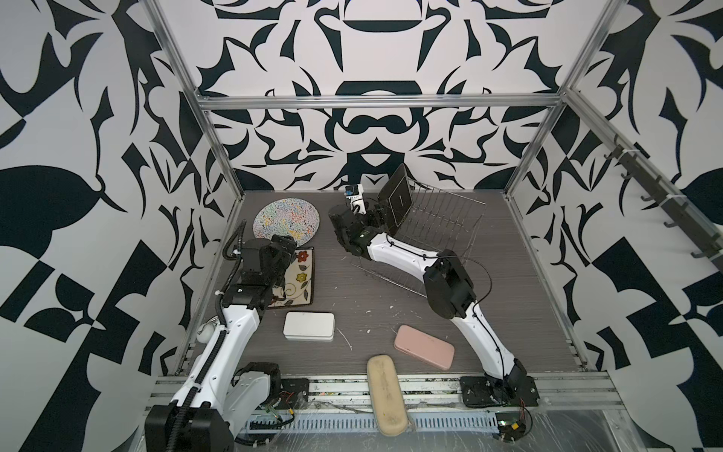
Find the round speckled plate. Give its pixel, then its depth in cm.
(299, 219), 113.8 cm
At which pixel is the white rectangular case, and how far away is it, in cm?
(300, 326), 83.1 cm
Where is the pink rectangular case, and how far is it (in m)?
(438, 351), 0.802 m
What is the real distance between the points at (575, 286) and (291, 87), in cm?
111.5
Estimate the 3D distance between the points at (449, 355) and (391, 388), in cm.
19.2
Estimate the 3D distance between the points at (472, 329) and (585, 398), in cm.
44.0
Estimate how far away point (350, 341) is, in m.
0.847
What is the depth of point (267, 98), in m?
0.966
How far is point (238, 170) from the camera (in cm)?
120.5
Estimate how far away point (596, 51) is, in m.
0.830
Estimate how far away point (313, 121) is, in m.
1.035
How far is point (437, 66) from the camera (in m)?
0.893
